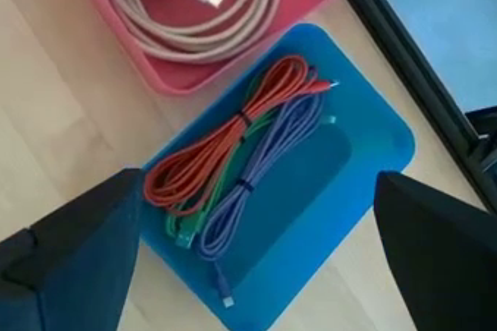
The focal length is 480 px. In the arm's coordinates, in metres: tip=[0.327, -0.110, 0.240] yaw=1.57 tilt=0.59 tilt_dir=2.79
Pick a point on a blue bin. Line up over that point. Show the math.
Blue bin: pixel (311, 198)
Where the gripper would land: (162, 196)
Offset right in the picture: about 0.123 m
Offset up in the picture: about -0.001 m
Picture right, in the arm's axes = (cos(yaw), sin(yaw)) = (cos(1.57), sin(1.57)) = (0.001, 1.000)
Picture up, in the arm's axes = (-sin(yaw), cos(yaw)) = (-1.000, 0.001)
Move = offset right * picture right + offset up * picture up = 0.123 * (0.001, 1.000) + (-0.001) * (-1.000, 0.001) = (0.001, 0.123) m
Goal = tip + move = (0.327, -0.110) + (0.001, 0.123) = (0.328, 0.013) m
Distance to move = sqrt(0.001^2 + 0.123^2) = 0.123 m
Lined up to begin with (within 0.02 m)? 0.123 >= 0.02, so no
